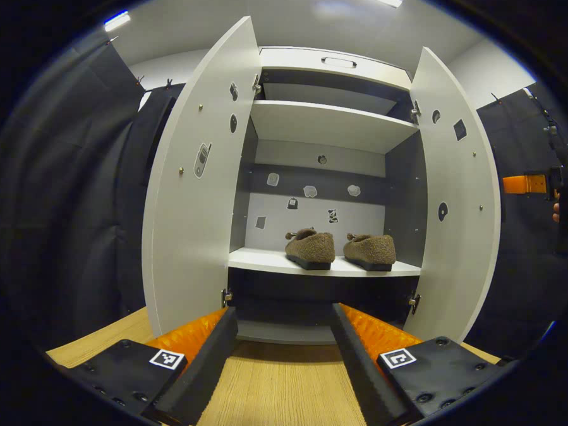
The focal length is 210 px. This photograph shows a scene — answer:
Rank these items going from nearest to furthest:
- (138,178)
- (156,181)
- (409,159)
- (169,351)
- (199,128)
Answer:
1. (169,351)
2. (156,181)
3. (199,128)
4. (409,159)
5. (138,178)

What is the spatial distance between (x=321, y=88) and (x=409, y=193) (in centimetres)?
49.1

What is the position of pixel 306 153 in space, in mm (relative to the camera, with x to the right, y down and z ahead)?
(86, -254, 735)

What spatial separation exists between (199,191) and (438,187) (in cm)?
53.2

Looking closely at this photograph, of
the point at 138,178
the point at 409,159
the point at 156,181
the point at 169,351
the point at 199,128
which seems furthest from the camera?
the point at 138,178

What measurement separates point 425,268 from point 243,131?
60.7cm

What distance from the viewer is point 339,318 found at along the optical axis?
121 mm

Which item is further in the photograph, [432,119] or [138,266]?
[138,266]

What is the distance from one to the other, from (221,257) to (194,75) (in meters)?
0.367

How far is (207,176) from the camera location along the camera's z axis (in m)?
0.289

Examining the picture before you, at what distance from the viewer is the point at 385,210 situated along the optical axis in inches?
28.10

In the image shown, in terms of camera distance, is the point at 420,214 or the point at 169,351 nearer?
the point at 169,351

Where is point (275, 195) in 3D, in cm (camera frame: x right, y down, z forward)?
(-3.2, -7.2, 73.9)

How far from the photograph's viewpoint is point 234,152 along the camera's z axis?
0.401m

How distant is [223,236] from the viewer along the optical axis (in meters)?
0.394

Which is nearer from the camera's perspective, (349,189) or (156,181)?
(156,181)

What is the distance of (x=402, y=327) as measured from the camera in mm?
449

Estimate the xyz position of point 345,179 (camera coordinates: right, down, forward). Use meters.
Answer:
(0.235, -0.147, 0.736)

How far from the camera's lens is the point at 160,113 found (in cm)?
86.5

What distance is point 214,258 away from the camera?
349mm

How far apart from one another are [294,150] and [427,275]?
648 mm

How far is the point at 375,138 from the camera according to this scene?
23.25 inches

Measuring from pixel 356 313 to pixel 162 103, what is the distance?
1.354m
